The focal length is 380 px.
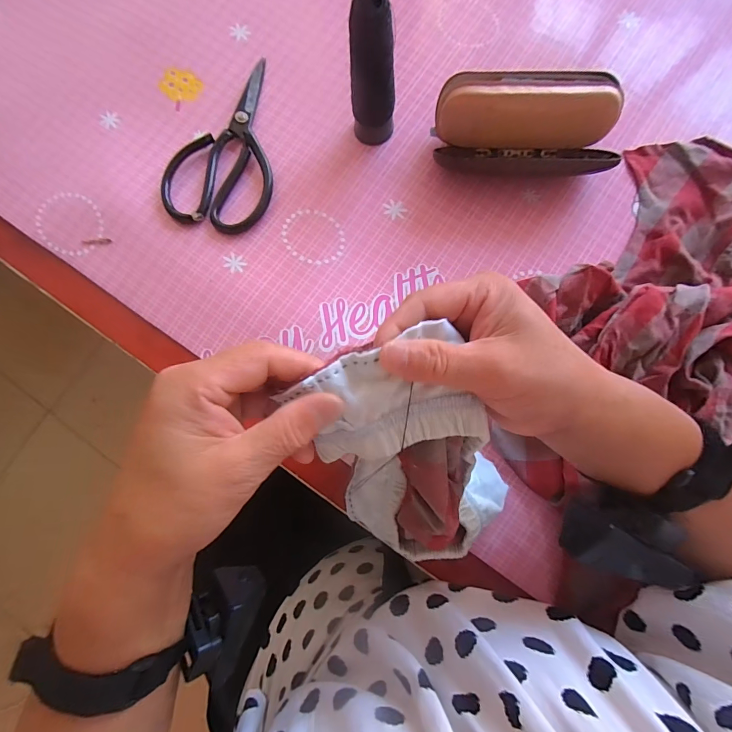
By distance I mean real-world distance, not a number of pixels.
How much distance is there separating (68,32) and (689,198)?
67.7 cm

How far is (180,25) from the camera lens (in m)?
0.41

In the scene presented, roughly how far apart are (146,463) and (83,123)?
0.44m

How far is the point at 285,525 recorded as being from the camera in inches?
21.55

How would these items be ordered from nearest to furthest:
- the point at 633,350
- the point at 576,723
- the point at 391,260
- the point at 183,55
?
the point at 576,723
the point at 633,350
the point at 391,260
the point at 183,55

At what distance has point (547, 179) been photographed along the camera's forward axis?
1.210 ft

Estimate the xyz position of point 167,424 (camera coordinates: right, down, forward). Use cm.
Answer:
(-8.5, 2.5, 16.1)

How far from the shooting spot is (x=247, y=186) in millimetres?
380

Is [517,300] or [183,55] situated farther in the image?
[183,55]

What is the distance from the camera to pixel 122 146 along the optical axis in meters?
0.40

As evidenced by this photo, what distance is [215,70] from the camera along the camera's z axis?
1.325 feet

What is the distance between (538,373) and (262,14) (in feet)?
1.61

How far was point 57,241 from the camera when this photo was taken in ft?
1.25

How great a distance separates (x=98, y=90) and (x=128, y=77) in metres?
0.04

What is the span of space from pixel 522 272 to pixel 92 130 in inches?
18.49

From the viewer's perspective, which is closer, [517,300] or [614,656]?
[517,300]

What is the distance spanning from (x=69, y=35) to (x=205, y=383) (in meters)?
0.53

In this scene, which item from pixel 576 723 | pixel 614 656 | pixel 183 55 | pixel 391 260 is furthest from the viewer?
pixel 183 55

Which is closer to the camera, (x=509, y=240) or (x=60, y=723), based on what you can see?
(x=60, y=723)

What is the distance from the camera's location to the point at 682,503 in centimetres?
21.9

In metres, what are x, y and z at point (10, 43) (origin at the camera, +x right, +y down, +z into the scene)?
(-0.409, -0.371, 0.428)

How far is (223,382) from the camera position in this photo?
16.9 cm

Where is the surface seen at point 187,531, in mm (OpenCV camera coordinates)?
(-77, 71, 162)
